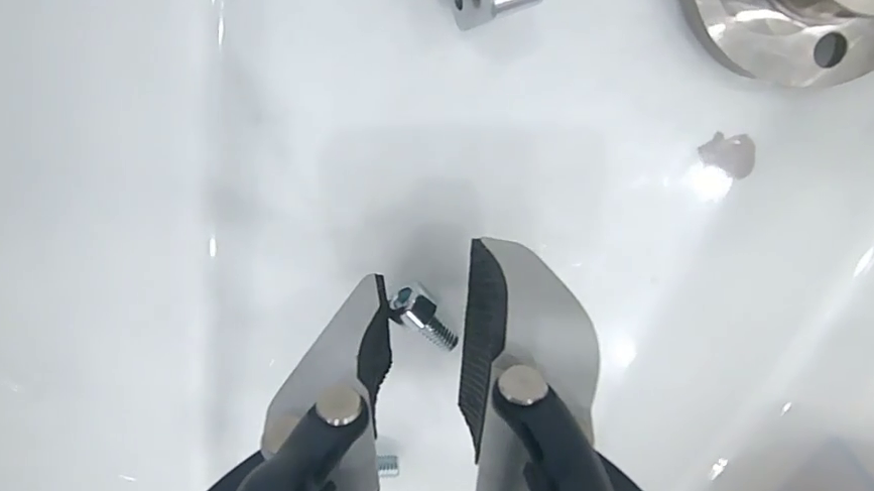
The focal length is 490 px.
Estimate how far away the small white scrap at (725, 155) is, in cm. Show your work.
True span: about 1.5 cm
Endpoints: (697, 152), (754, 159)
Span in the image = sqrt((754 - 697)^2 + (159 - 152)^2) = 57 px
Depth = focal length * true span / span in the image = 490 * 1.5 / 57 = 12.9 cm
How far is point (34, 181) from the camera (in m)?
0.14
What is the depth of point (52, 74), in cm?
12.6
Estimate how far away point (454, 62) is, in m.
0.12
